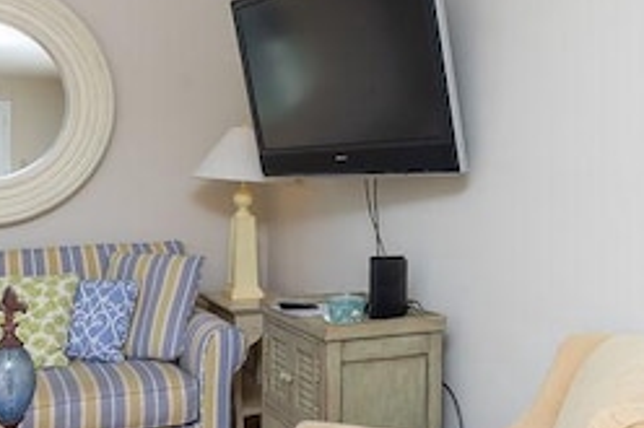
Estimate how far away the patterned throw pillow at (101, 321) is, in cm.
302.1
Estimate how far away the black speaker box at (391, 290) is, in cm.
252.3
